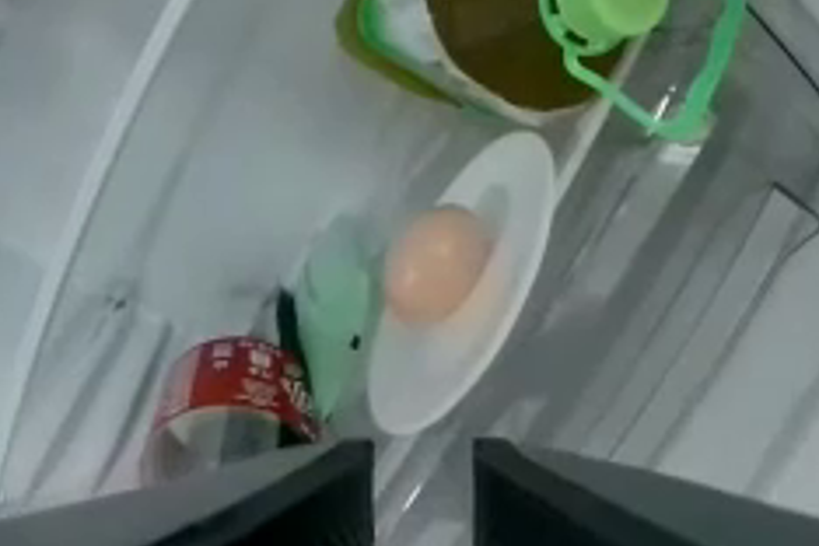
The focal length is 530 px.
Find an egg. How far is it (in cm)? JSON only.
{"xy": [439, 257], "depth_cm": 23.0}
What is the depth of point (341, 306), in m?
0.344
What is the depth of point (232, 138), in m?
0.464
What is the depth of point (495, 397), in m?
0.217
